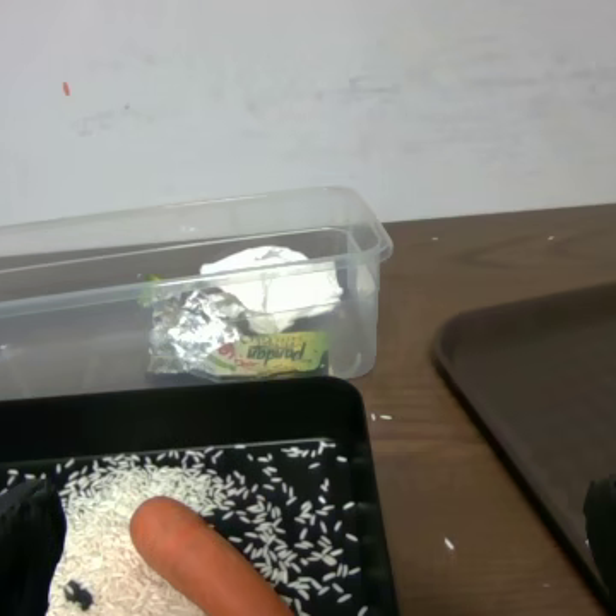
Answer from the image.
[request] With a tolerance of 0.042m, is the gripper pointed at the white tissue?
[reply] No.
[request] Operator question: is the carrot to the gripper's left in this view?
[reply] Yes.
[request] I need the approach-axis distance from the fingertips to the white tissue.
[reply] 0.23m.
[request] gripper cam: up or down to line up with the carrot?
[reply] Down.
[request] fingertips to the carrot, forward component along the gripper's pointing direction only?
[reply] 0.09m.
